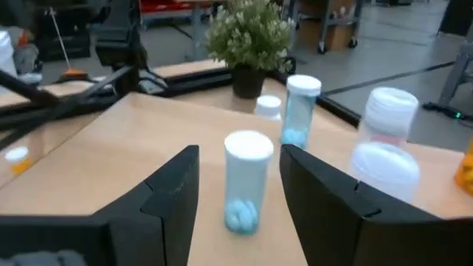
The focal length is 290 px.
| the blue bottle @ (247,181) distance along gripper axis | 0.038 m |
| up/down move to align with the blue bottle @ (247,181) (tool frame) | down: 0.038 m |
